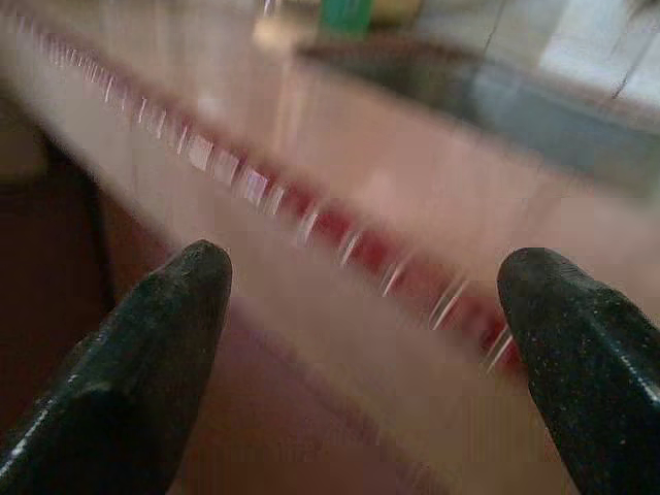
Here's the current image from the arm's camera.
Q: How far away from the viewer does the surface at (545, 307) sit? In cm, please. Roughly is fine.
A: 8 cm
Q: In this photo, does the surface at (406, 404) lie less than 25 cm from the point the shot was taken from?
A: yes
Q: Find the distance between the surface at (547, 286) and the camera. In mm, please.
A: 82 mm
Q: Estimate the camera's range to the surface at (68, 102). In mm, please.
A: 274 mm
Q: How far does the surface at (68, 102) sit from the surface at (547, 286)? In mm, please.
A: 306 mm
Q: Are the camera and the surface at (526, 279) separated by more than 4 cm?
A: yes
